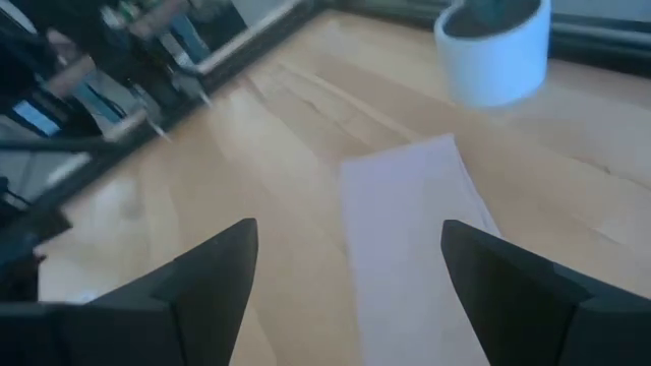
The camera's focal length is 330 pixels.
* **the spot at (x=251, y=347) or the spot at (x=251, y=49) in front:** the spot at (x=251, y=347)
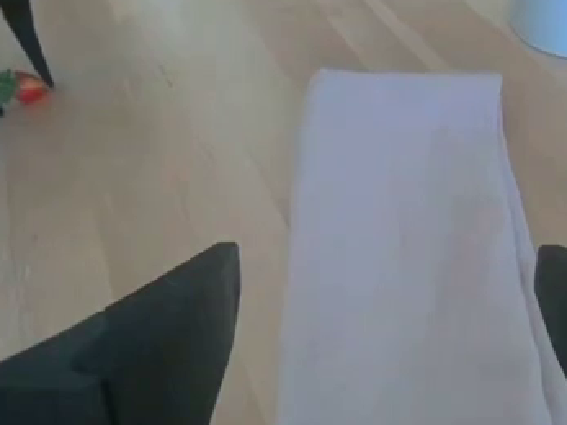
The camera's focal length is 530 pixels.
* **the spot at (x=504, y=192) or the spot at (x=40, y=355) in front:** the spot at (x=40, y=355)
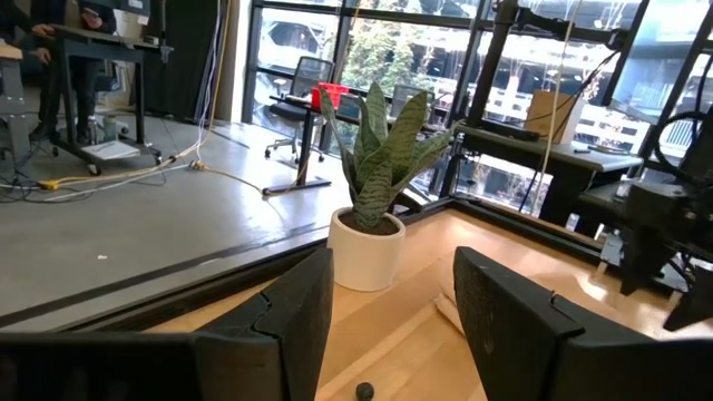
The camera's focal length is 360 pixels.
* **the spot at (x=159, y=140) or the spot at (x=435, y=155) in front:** the spot at (x=435, y=155)
